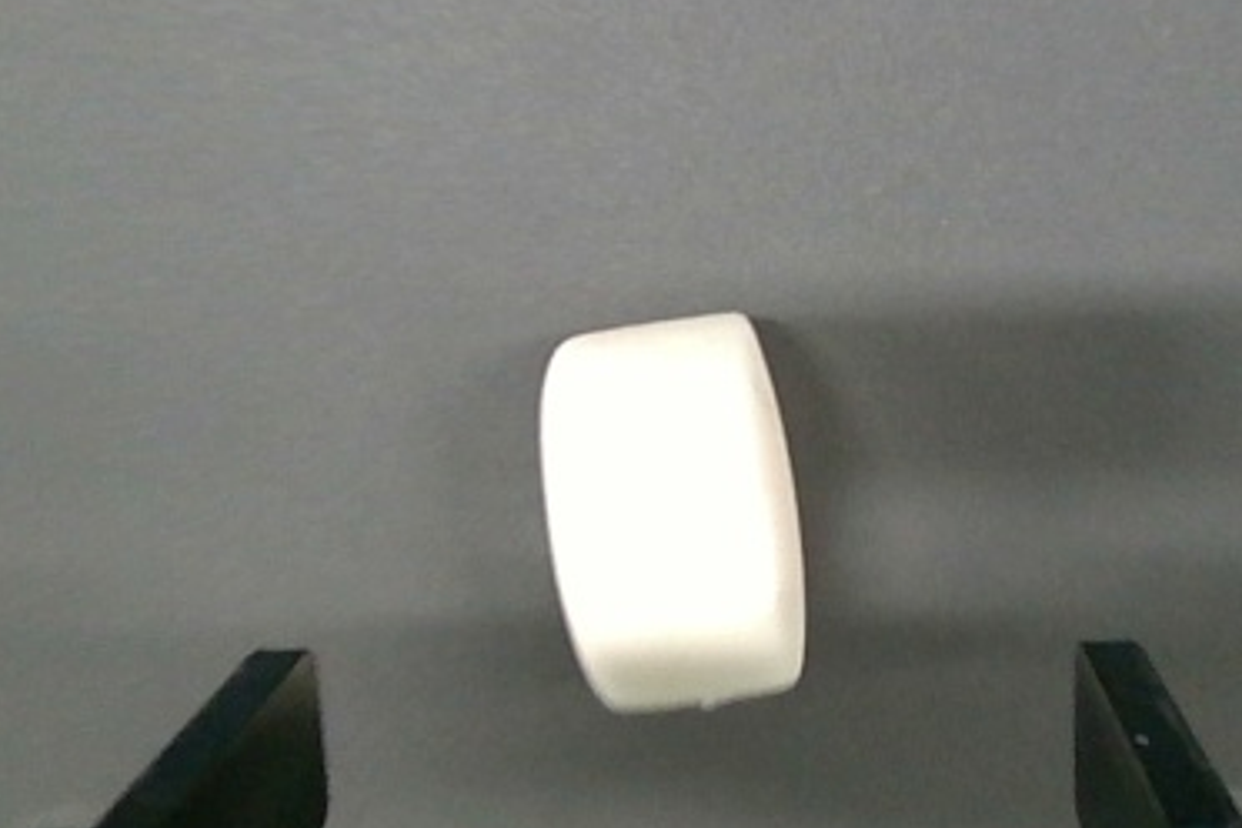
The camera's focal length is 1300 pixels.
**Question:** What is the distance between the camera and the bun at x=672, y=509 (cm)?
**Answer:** 19

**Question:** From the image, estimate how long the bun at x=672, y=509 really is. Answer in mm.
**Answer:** 61

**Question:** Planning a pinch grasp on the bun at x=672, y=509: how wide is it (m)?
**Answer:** 0.04

